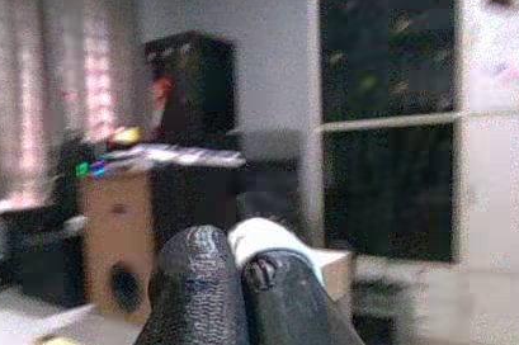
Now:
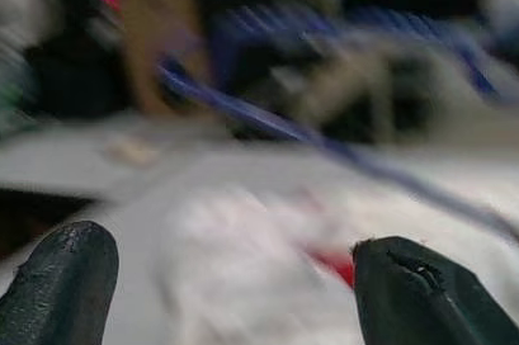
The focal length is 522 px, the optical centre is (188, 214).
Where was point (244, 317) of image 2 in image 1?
out of view
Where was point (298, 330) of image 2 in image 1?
out of view
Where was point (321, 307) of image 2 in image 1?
out of view
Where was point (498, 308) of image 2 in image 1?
on the gripper
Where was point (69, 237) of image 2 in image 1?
on the gripper
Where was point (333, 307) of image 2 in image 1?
out of view
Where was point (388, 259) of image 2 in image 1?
on the gripper
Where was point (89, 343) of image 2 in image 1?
on the gripper
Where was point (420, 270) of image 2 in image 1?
on the gripper
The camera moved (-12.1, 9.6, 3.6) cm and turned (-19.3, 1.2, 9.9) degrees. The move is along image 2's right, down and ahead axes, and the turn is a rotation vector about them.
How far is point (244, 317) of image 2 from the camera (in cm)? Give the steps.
In image 1: out of view, so can't triangulate
Estimated depth ≈ 36.9 cm
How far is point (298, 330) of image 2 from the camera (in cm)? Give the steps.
In image 1: out of view, so can't triangulate
Estimated depth ≈ 33.7 cm
